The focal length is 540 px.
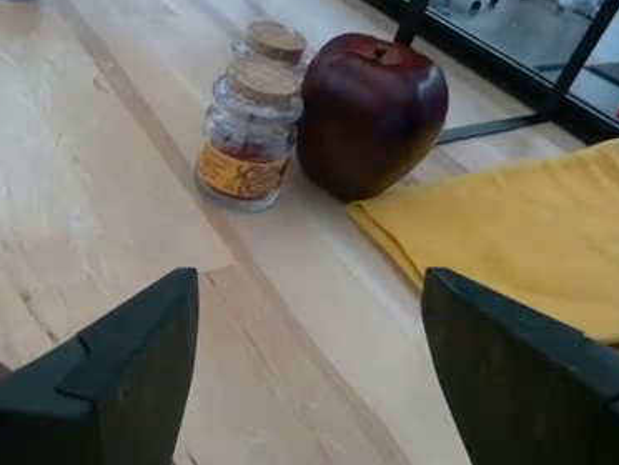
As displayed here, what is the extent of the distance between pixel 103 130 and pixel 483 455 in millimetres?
230

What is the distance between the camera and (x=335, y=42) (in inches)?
9.59

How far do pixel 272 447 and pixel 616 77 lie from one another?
371.4 cm

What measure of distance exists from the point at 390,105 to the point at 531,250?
10.9 cm

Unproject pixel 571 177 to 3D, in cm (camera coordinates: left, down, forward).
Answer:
(-16.0, -3.4, 34.4)

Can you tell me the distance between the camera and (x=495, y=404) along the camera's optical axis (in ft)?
0.28

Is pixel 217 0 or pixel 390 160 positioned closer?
pixel 390 160

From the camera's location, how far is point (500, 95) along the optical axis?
0.44 metres

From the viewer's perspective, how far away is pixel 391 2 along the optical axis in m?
0.52

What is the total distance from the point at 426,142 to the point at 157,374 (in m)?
0.20

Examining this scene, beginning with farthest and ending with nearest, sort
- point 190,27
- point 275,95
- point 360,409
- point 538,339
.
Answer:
point 190,27
point 275,95
point 360,409
point 538,339

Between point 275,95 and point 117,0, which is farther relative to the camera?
point 117,0

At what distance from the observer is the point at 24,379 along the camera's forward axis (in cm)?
6.2

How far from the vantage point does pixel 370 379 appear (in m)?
0.20

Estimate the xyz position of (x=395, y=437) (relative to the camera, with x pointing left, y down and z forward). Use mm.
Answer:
(-27, 66, 182)

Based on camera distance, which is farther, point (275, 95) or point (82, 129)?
point (82, 129)

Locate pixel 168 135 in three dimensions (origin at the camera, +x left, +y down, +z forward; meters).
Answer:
(0.073, -0.050, 0.272)

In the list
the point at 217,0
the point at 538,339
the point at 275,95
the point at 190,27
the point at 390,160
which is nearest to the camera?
the point at 538,339

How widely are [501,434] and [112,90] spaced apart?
0.27m

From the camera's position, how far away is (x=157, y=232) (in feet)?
0.72

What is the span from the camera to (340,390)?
0.620 feet

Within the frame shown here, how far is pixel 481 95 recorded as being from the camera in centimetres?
42.9
